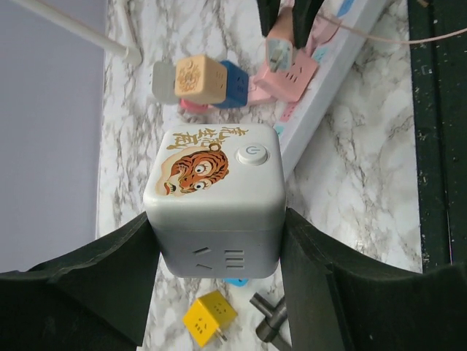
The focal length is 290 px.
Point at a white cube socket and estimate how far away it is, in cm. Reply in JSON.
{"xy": [214, 195], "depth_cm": 10.7}
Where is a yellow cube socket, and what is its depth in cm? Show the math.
Location: (209, 314)
Endpoints: (189, 331), (226, 300)
Size in the image = √((226 - 189)² + (331 - 300)²) = 48 px
Actual size ≈ 7.9 cm
Depth = focal length × actual size / size in the image = 290 × 7.9 / 48 = 47.7 cm
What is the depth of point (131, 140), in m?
0.689
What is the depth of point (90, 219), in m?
0.738
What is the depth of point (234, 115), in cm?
53.7
